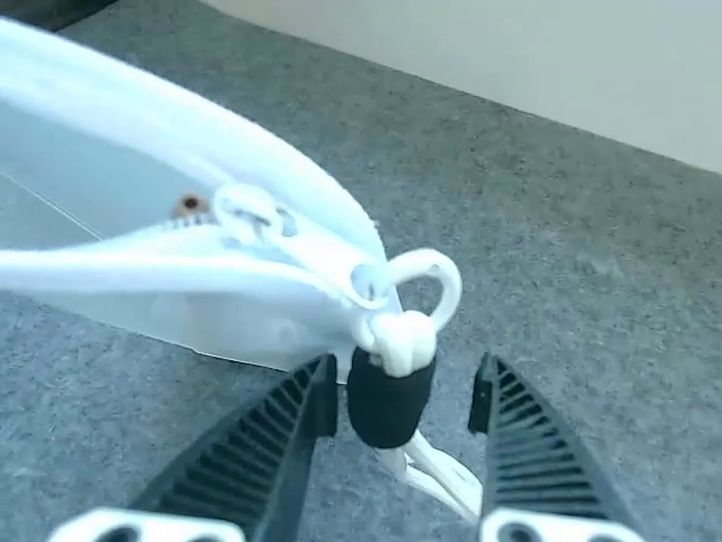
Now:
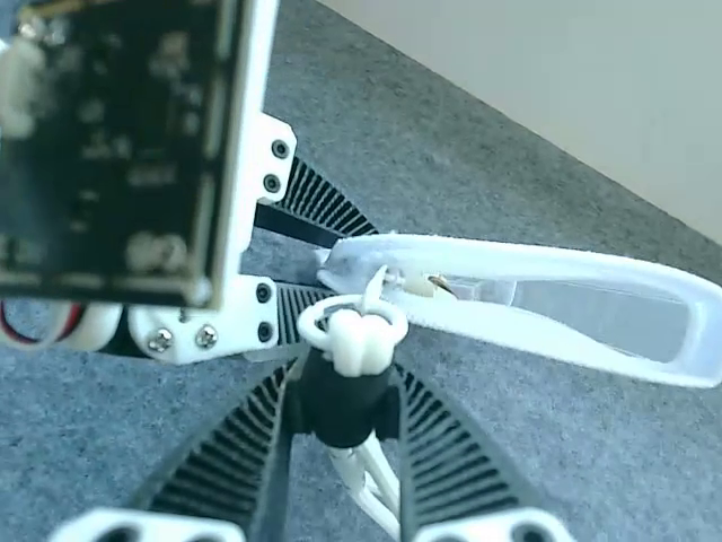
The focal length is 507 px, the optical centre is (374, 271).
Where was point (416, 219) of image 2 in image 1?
[591, 383]
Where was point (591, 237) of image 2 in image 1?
out of view
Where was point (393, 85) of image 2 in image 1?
[510, 160]
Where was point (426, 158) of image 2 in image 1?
[582, 267]
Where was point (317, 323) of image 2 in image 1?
moved
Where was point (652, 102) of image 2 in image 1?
out of view
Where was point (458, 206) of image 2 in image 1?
[650, 340]
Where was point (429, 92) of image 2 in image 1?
[562, 156]
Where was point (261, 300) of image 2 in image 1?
moved
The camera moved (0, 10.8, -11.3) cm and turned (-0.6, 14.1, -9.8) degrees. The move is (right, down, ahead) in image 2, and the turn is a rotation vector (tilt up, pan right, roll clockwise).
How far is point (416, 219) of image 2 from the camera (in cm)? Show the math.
Same point in image 1: (591, 383)
Lens distortion: small
Without the rotation = (591, 383) rotated by (0.6, -14.1, 9.8) degrees = (435, 393)
Disparity in y = 393 − 219 = 174 px
Pixels from centre = 393 − 271 = 122 px
Depth = (focal length × move down − pixels from centre × move ahead) / disparity = (507 × 10.8 − 122 × (-11.3)) / 174 = (5475.6 − (-1378.6)) / 174 = 6854.2 / 174 = 39.4 cm
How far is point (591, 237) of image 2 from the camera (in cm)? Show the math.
Same point in image 1: out of view, so can't triangulate
Estimated depth ≈ 44.2 cm
